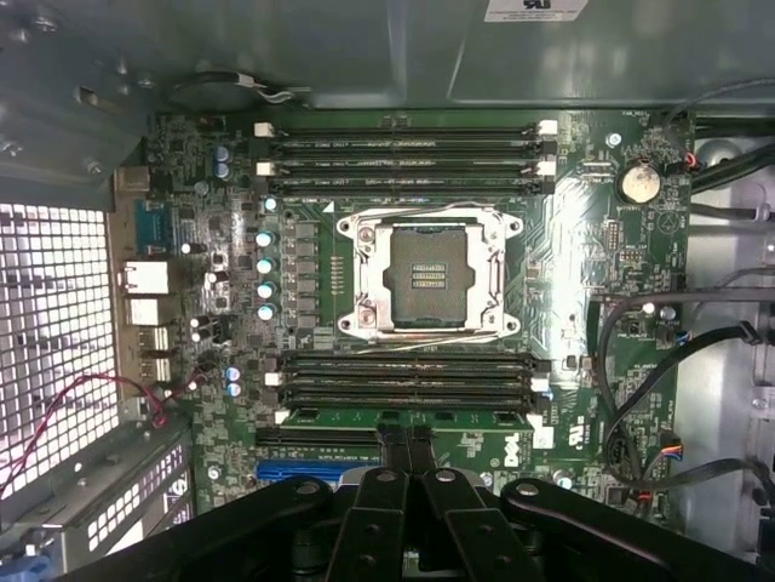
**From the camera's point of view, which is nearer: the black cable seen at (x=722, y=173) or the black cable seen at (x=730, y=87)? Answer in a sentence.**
Of the black cable seen at (x=722, y=173) and the black cable seen at (x=730, y=87), nearest the camera position is the black cable seen at (x=730, y=87).

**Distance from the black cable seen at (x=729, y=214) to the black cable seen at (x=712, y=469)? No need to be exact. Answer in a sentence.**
The distance from the black cable seen at (x=712, y=469) to the black cable seen at (x=729, y=214) is 0.14 meters.

